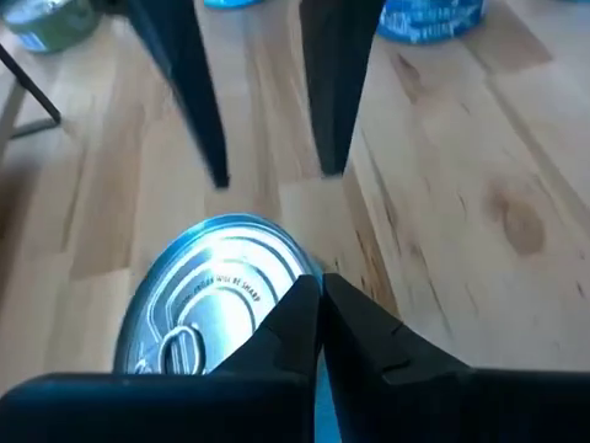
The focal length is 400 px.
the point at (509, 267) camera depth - 17.7 centimetres
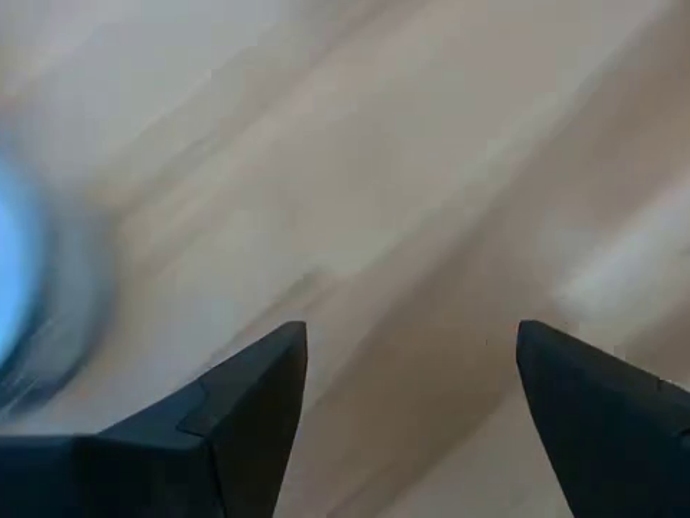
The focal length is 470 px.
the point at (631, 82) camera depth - 14.5 centimetres
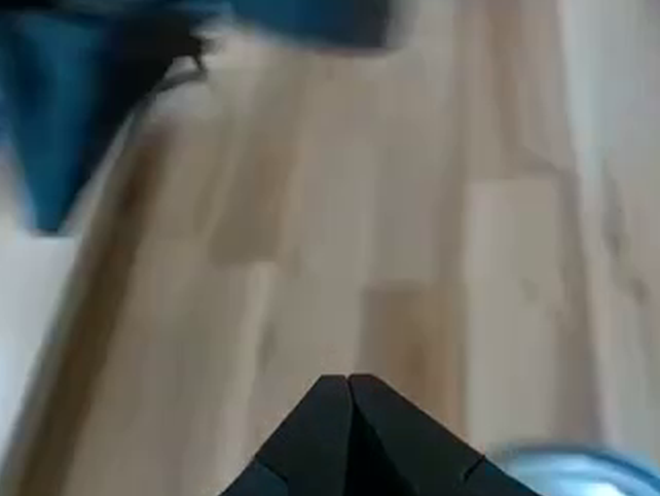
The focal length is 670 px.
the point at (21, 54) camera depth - 18.6 centimetres
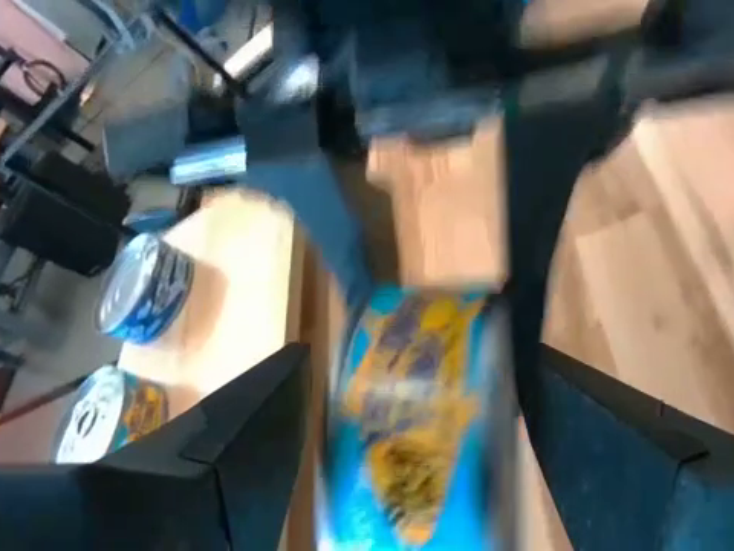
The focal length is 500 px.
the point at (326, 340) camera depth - 33.3 centimetres
